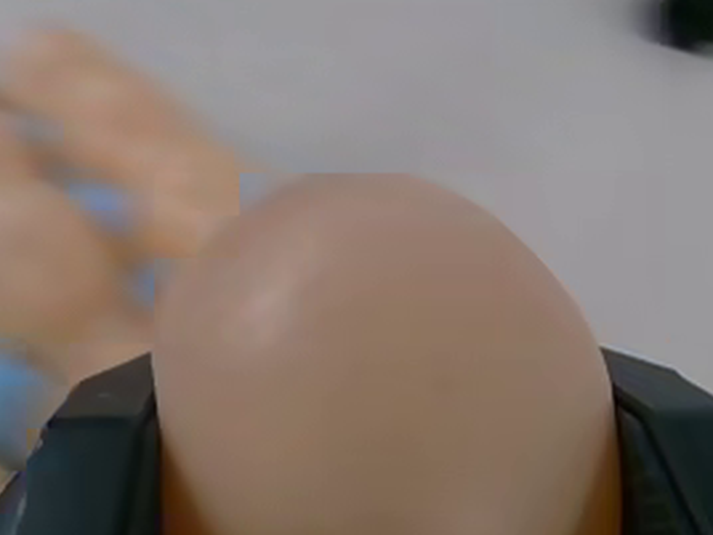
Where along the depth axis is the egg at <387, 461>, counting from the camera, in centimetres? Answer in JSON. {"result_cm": 7}
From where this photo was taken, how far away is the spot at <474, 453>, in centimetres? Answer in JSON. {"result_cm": 7}
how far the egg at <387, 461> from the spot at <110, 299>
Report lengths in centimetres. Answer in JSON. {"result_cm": 16}
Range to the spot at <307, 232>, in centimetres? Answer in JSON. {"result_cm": 8}
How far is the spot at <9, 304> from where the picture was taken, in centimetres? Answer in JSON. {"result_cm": 21}
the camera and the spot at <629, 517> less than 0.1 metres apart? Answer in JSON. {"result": true}
